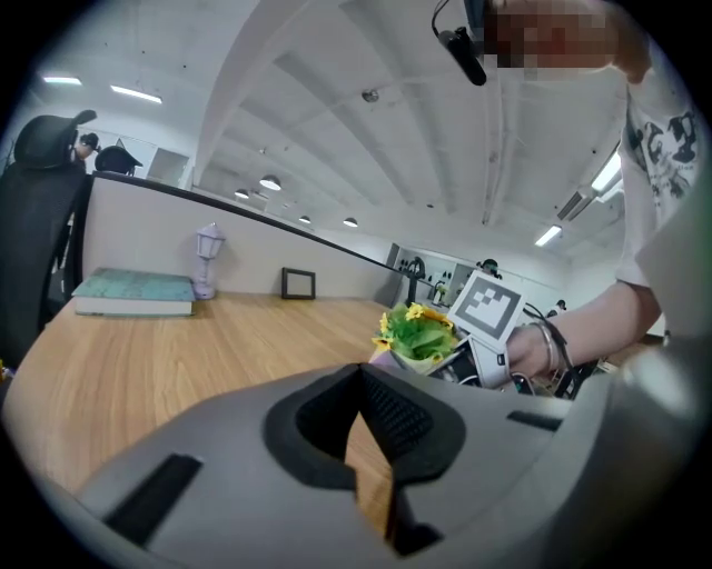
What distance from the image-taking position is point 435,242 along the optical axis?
534.2 cm

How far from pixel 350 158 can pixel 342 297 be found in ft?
13.901

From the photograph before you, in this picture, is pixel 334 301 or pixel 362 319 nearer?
pixel 362 319

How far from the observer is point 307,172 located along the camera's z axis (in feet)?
14.696

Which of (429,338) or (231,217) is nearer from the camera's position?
(429,338)

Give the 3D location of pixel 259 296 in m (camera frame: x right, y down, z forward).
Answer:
(-0.322, 0.049, 0.509)

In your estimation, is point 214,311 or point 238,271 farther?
point 238,271

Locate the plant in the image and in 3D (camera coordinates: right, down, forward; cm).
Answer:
(419,333), at (10.4, 8.7, 25.9)

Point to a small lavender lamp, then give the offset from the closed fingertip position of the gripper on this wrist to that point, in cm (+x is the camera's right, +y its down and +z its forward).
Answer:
(209, 258), offset (-37.2, -11.0, 22.4)

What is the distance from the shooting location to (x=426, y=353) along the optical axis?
9.76 inches

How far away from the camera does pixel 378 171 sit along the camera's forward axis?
3998mm

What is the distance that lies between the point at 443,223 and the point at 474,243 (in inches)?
47.91

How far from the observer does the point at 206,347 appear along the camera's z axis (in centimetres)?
20.3

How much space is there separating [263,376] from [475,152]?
403.4cm

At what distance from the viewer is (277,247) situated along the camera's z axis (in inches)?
21.12

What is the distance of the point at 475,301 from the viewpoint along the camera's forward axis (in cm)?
14.9

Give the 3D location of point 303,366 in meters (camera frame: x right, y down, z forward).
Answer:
(-0.092, 0.146, 0.262)

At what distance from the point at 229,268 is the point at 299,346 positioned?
13.07 inches

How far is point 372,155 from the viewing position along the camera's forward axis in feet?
11.059
